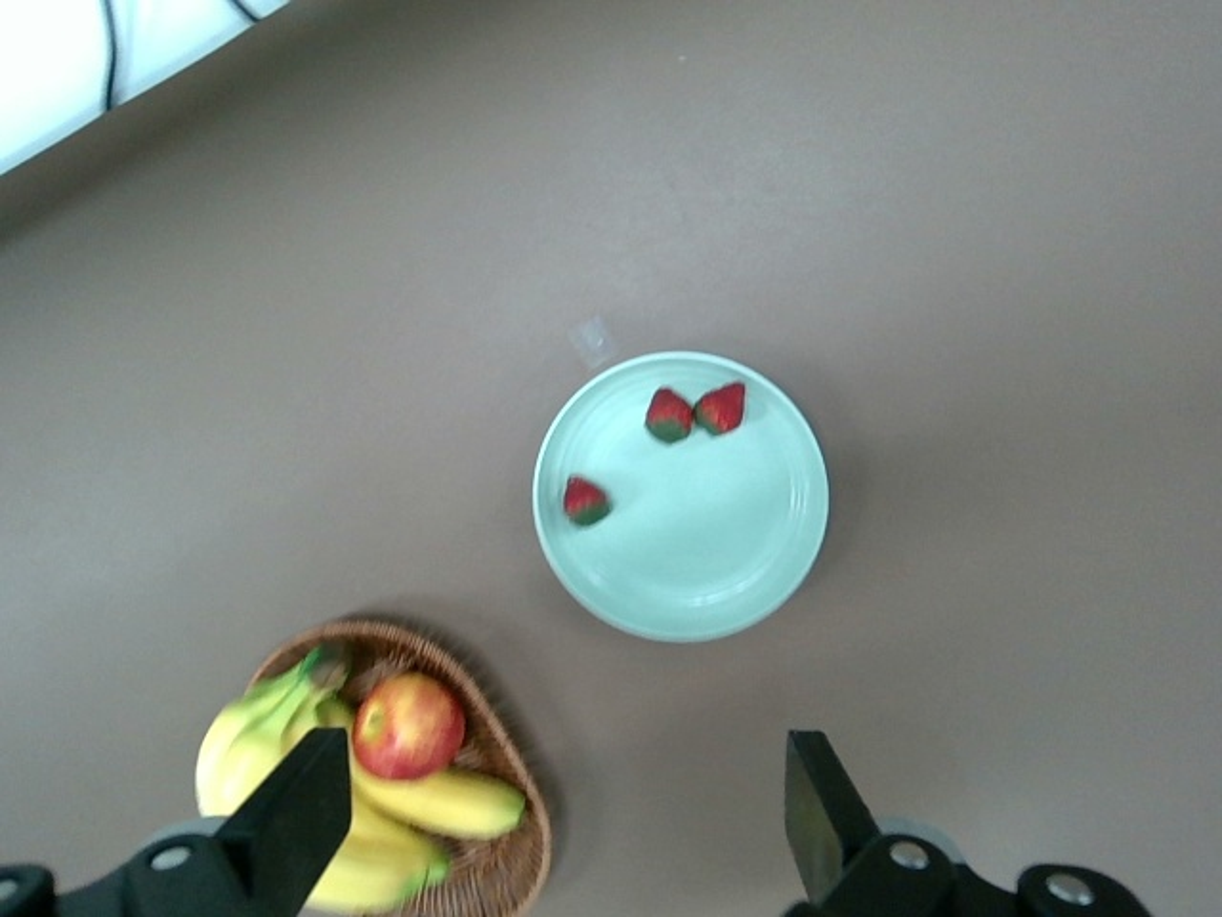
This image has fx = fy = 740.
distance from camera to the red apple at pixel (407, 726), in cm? It's about 51.0 cm away.
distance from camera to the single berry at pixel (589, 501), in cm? It's about 50.6 cm away.
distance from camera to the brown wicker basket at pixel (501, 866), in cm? It's about 58.6 cm away.
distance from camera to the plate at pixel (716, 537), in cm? It's about 51.8 cm away.
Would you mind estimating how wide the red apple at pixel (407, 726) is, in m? Looks like 0.079 m.
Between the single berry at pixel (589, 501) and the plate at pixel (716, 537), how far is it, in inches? I'd say 3.7 in.
